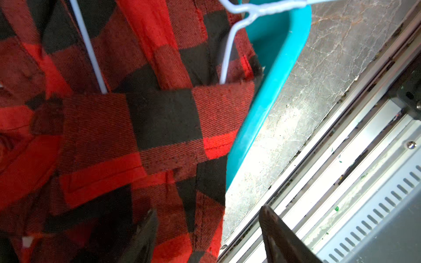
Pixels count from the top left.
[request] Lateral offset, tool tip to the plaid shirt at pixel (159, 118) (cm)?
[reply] 3.0 cm to the left.
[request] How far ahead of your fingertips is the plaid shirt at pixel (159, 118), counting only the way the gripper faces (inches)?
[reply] Approximately 0.8 in.
